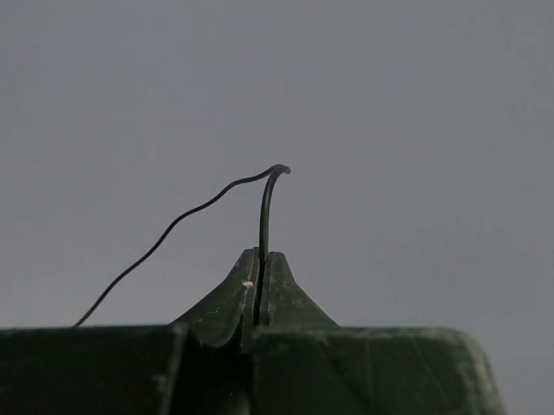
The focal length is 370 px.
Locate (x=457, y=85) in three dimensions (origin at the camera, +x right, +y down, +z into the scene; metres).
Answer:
(0.178, -0.121, 0.369)

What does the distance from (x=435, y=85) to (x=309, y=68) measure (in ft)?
0.41

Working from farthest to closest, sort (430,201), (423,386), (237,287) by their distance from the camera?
(430,201)
(237,287)
(423,386)

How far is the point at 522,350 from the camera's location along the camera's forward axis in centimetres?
43.8

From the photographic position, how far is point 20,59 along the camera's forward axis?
1.320ft

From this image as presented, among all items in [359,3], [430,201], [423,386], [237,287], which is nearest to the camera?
[423,386]

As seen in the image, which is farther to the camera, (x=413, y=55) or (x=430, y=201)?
(x=430, y=201)

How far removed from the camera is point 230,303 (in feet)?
0.30

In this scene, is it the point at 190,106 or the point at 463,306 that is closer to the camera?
the point at 190,106

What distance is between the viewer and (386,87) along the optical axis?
37.4cm

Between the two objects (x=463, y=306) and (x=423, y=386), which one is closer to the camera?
(x=423, y=386)

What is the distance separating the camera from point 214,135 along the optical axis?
40.0 cm

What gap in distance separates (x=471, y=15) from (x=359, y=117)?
139mm

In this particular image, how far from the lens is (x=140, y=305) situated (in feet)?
1.47

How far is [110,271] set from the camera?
43.9 cm

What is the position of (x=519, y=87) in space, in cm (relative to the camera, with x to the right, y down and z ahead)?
(23.7, -11.8, 36.3)

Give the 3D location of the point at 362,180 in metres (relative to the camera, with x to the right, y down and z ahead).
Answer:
(0.090, -0.028, 0.396)

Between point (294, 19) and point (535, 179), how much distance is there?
0.30 meters

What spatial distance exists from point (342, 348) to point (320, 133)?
1.208 feet

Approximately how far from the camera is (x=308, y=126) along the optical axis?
1.275 ft

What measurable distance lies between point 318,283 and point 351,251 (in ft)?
0.17

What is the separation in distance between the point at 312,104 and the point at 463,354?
372mm

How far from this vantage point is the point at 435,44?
14.31 inches
